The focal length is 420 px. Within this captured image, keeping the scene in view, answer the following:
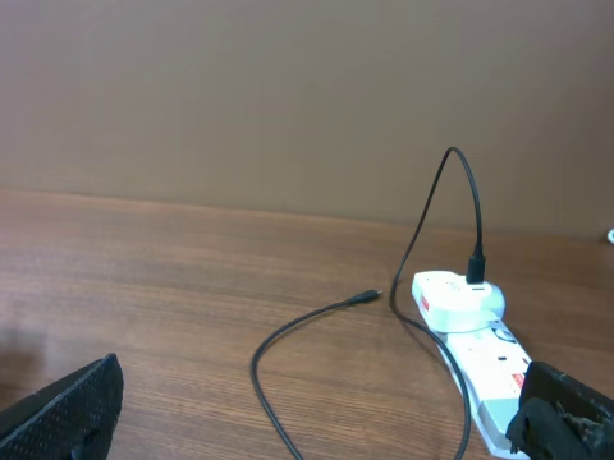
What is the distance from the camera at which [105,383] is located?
0.296ft

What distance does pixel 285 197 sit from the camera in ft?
2.145

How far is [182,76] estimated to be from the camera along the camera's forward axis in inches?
23.76

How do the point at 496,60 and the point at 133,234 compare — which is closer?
the point at 496,60

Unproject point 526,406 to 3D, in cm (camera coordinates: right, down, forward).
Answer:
(5.0, 4.0, 9.1)

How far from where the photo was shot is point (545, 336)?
0.390m

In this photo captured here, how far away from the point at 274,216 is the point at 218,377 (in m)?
0.335

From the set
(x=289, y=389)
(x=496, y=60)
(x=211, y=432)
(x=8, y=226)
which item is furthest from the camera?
(x=8, y=226)

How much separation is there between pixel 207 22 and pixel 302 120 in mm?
183

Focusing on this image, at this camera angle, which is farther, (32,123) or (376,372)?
(32,123)

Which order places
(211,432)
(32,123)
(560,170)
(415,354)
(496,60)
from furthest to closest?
(32,123), (560,170), (496,60), (415,354), (211,432)

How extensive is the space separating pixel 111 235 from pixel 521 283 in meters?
0.534

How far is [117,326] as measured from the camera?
40.2 centimetres

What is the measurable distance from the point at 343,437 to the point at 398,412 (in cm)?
4.8

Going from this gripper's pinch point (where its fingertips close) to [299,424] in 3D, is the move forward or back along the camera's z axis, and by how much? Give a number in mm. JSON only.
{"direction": "forward", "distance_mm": 207}

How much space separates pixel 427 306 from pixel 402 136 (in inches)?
11.79

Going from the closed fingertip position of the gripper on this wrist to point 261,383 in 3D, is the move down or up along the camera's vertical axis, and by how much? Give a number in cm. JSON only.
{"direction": "down", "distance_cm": 9.1}

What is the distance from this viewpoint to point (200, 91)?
60.8cm

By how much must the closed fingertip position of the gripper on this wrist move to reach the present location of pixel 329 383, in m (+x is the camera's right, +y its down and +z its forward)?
(0.015, 0.091, 0.243)

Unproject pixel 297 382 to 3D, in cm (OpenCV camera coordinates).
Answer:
(-0.8, 12.5, 33.9)

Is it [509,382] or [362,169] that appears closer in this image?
[509,382]

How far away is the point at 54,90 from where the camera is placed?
64.9 cm

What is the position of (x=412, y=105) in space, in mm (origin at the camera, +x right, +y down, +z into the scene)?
(145, -171, 562)

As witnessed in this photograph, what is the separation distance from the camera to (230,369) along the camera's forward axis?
1.153 ft

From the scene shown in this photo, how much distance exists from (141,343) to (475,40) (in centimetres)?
51.8

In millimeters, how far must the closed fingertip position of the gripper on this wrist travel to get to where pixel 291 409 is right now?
242

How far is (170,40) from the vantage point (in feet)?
1.919
